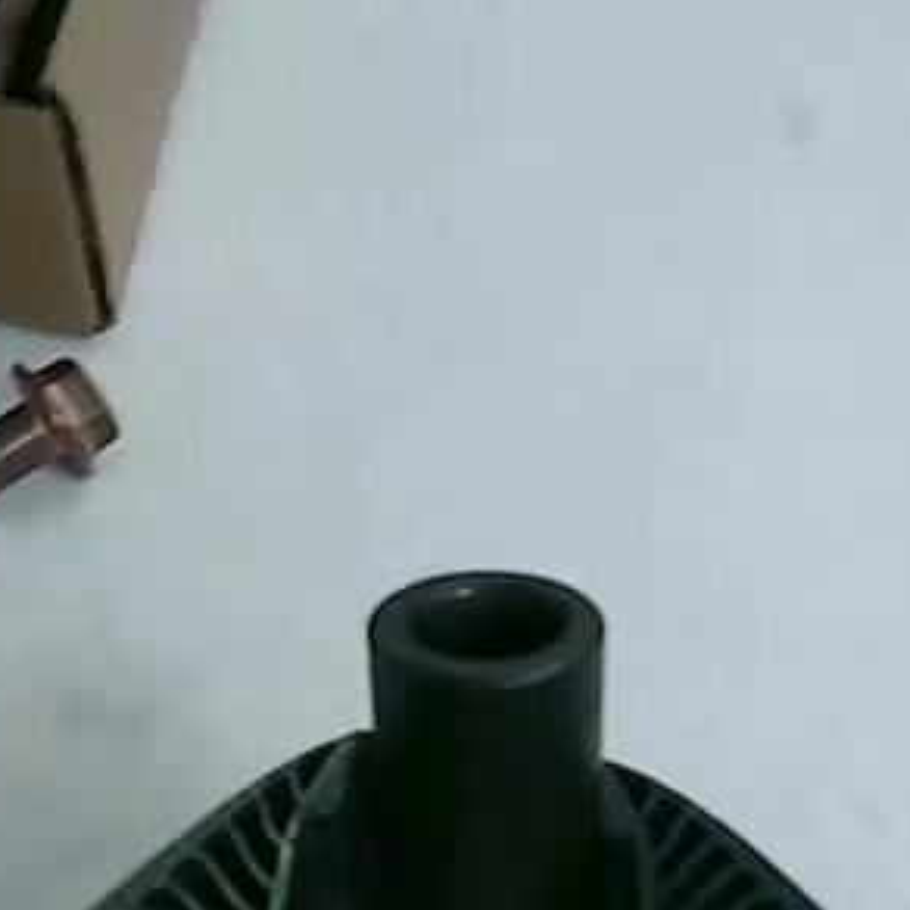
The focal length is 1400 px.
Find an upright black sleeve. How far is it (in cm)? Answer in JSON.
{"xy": [487, 684], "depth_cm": 11.6}
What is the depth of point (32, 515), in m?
0.227
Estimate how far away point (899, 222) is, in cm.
27.5
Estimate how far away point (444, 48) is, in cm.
28.3
